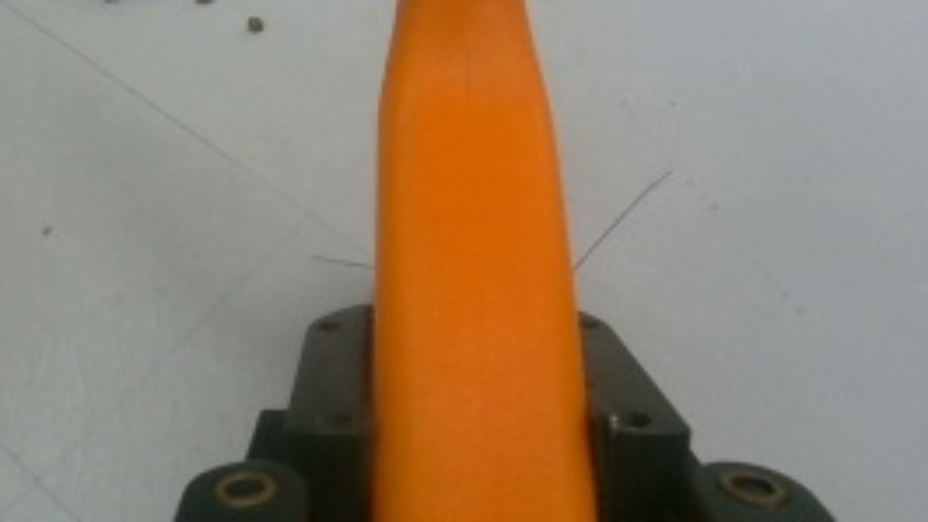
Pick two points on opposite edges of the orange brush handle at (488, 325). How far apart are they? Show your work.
True span: about 2.2 cm
Edges: (376, 325), (576, 325)
Span in the image = 576 - 376 = 200 px
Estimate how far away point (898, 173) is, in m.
0.210
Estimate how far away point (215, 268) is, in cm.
19.5
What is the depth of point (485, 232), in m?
0.089
